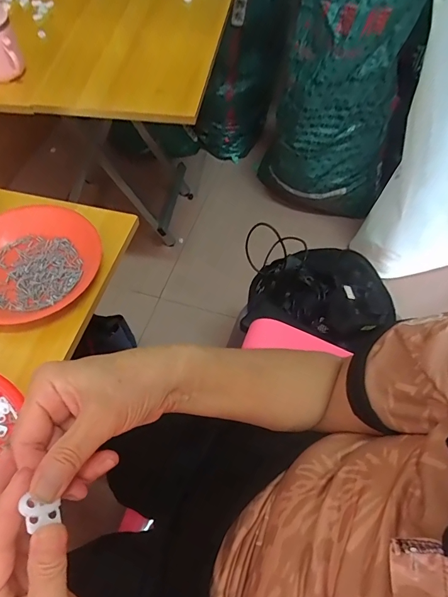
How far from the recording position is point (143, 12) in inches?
42.34

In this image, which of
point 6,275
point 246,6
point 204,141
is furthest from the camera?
point 204,141

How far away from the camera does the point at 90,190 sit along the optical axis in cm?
128.4

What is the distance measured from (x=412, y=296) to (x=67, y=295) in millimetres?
1029

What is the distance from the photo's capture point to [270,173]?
120.6 centimetres

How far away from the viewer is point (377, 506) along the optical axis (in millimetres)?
239

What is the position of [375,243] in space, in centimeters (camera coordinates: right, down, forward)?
(37.3, -11.8, 106.6)

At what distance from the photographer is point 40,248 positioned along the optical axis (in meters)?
0.53

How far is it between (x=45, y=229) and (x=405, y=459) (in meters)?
0.51

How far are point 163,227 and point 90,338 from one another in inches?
19.46

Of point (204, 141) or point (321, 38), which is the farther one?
point (204, 141)

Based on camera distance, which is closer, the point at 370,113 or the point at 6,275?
the point at 6,275

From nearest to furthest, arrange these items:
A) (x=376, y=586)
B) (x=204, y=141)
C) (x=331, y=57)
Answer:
(x=376, y=586)
(x=331, y=57)
(x=204, y=141)

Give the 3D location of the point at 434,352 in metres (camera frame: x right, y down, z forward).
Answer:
(0.136, 0.039, 0.265)

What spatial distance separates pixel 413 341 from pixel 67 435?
23.9cm

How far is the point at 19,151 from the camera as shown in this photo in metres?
1.21

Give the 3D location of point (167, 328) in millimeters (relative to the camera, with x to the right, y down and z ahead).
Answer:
(-158, 91, 1028)

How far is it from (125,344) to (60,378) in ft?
1.97

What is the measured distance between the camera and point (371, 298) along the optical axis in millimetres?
665

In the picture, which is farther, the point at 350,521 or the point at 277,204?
the point at 277,204

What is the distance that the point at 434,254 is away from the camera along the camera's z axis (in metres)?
1.06

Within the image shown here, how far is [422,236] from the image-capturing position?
41.66 inches

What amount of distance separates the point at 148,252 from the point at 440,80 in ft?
2.57
